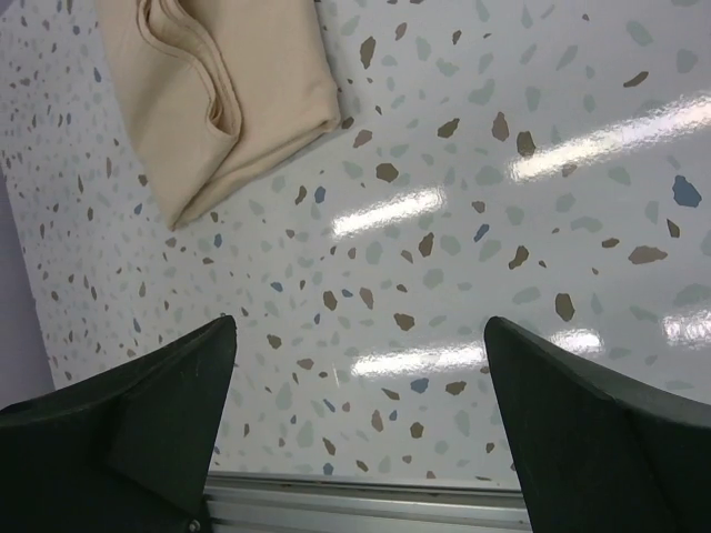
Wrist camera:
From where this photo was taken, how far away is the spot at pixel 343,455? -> 16.8 inches
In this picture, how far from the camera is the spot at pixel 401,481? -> 15.6 inches
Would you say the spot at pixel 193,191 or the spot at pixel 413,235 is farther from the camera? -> the spot at pixel 193,191
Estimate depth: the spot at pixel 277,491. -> 18.8 inches
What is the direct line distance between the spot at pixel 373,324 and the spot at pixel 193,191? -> 9.4 inches
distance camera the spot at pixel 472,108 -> 12.9 inches
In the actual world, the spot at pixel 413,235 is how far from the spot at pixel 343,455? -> 9.0 inches
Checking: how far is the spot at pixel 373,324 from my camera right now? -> 15.4 inches
